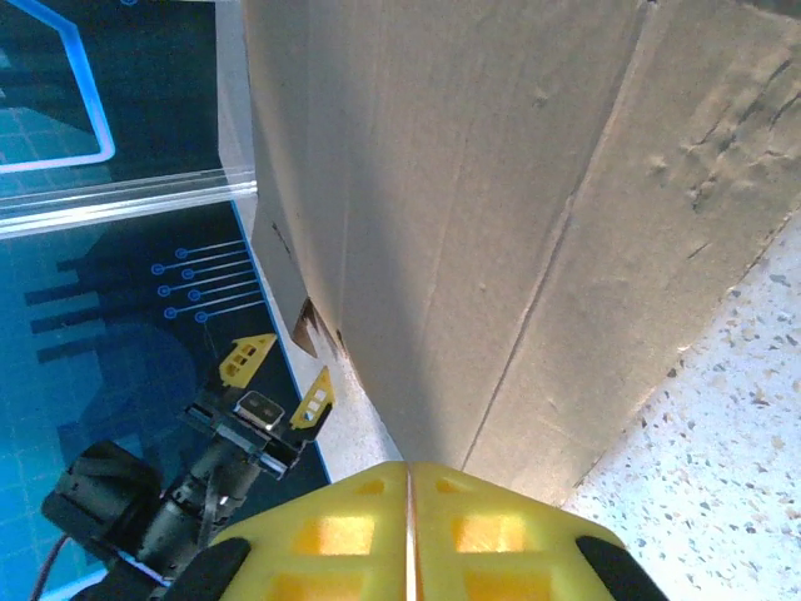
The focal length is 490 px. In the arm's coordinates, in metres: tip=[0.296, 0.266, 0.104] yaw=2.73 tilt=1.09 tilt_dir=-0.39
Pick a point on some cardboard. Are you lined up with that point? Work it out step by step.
Cardboard: pixel (518, 194)
Spot straight below the gripper: (716, 355)
Gap right in the image ≈ -0.081 m
Gap up in the image ≈ 0.026 m
Image right, in the arm's axes = (cos(yaw), sin(yaw)) = (cos(2.73), sin(2.73)) = (-0.916, 0.400)
Image up, in the arm's axes = (-sin(yaw), cos(yaw)) = (-0.400, -0.916)
Move = gap right × image right + gap up × image up = -0.081 × (-0.916, 0.400) + 0.026 × (-0.400, -0.916) = (0.064, -0.056) m
Goal = tip + move = (0.296, 0.266) + (0.064, -0.056) = (0.360, 0.210) m
Length of the move = √(0.064² + (-0.056)²) = 0.085 m
Lined up (within 0.02 m)? 0.085 ≥ 0.02, so no
